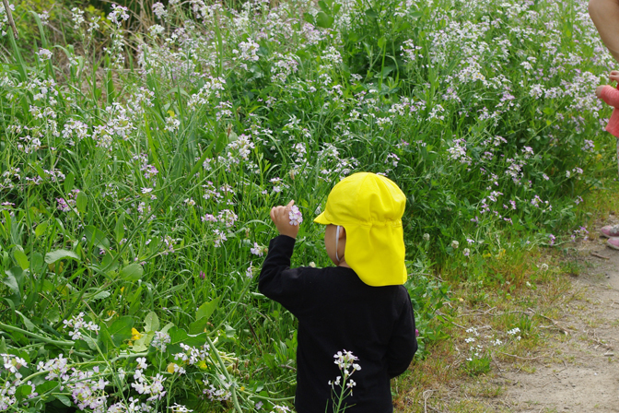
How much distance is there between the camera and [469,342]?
367cm

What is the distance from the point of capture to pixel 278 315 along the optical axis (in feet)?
10.3

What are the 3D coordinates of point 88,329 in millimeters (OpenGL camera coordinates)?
(-771, -430, -2423)

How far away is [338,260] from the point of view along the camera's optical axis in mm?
2251

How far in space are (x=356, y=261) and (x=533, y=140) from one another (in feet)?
11.5

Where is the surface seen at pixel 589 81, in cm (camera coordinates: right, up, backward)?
(215, 96, -538)

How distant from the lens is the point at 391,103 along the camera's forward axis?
4.60 metres

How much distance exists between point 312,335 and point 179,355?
442 millimetres

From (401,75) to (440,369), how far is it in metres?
2.56

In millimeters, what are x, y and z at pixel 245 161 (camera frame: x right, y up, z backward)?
(-333, 232, -3637)

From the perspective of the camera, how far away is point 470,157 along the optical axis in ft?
14.8

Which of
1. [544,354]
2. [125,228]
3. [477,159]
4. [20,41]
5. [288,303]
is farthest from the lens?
[20,41]

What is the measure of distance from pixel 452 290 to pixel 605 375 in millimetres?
983

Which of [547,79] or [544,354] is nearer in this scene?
[544,354]

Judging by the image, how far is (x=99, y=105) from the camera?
12.4 feet

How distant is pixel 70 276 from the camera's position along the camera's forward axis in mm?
2877

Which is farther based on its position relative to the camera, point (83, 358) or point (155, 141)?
point (155, 141)

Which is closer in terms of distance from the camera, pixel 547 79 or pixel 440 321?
pixel 440 321

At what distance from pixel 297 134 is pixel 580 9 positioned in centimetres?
421

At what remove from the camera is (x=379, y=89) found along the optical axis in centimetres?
466

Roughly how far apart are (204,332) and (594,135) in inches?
162

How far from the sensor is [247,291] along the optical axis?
122 inches

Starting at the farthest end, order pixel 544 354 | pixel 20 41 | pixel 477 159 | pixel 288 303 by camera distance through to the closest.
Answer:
pixel 20 41 > pixel 477 159 > pixel 544 354 > pixel 288 303
